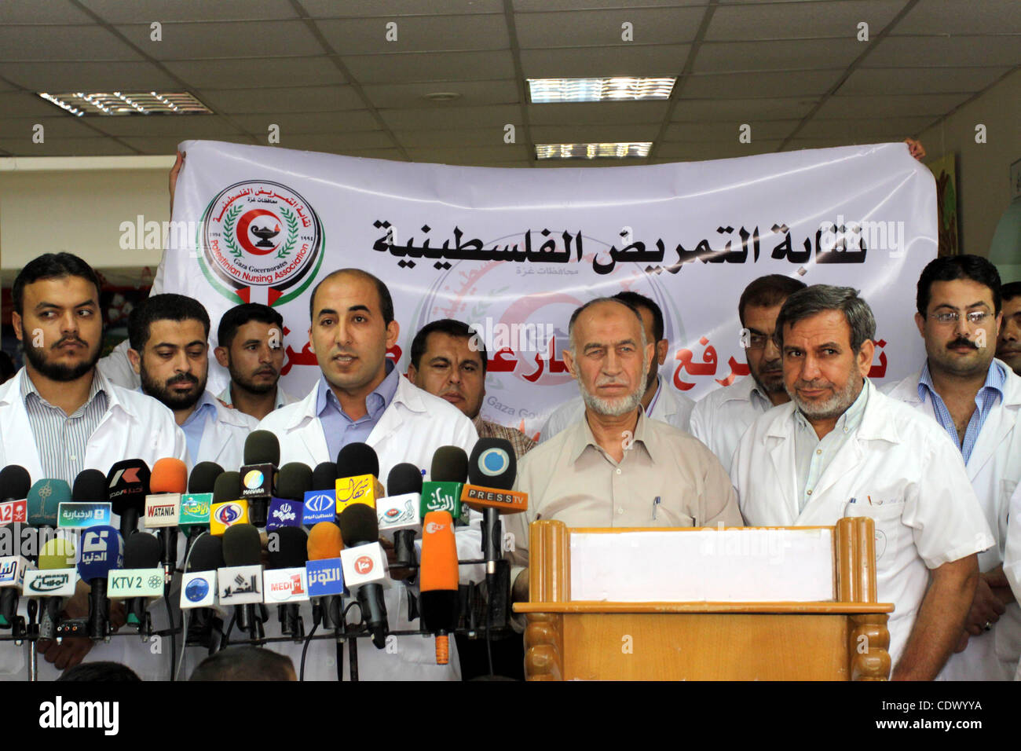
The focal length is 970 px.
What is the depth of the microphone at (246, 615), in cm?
214.3
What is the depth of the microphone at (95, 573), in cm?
226.8
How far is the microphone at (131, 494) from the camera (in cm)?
250.8
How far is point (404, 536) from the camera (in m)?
2.23
